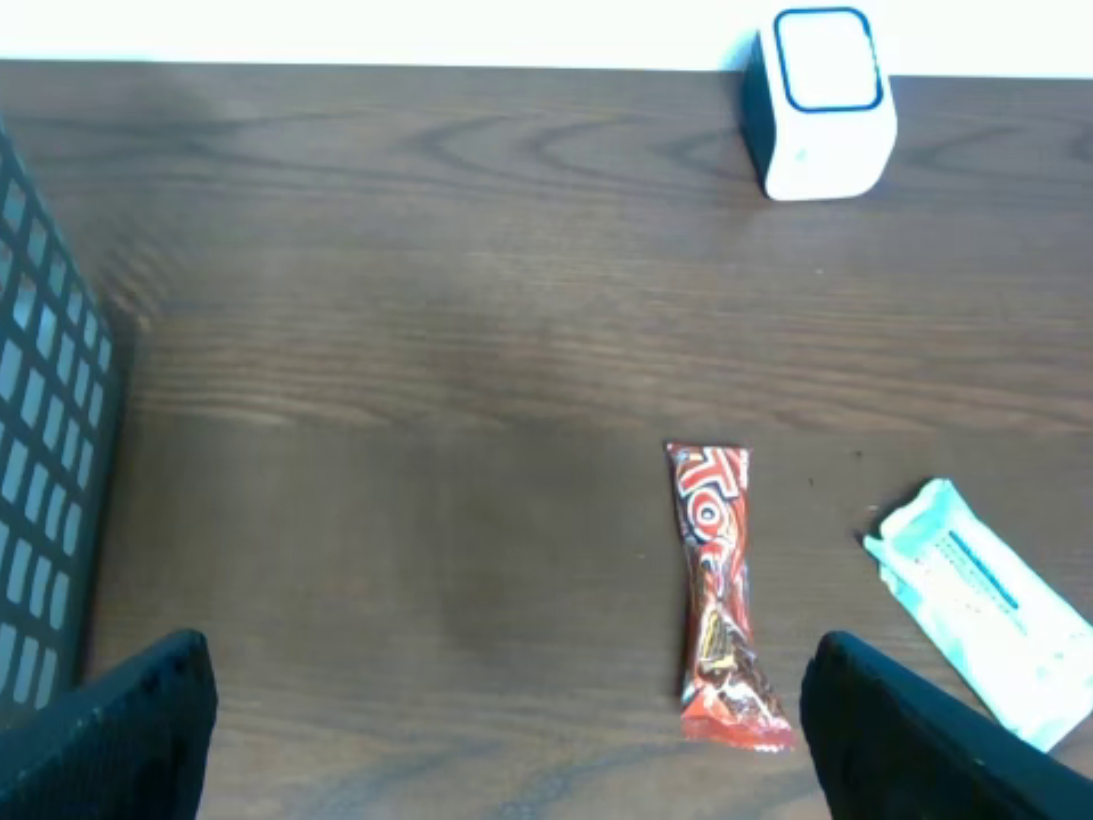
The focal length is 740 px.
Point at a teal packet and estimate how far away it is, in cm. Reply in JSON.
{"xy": [1032, 657], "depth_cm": 37.2}
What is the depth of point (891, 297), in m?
0.514
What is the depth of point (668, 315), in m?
0.503
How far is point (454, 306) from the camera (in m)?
0.503
